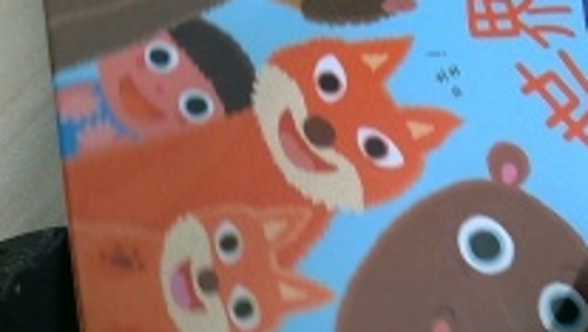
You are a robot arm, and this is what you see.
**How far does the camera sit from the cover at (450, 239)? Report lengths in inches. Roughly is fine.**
I'd estimate 4 inches.

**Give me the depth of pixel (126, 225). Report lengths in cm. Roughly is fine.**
It's roughly 8 centimeters from the lens.

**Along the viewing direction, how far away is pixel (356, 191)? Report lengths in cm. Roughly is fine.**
I'd estimate 9 centimeters.

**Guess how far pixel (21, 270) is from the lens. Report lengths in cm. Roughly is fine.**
Roughly 7 centimeters.

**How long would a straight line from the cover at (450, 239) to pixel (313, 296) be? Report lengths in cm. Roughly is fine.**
I'd say 2 centimeters.

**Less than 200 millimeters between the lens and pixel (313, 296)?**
yes

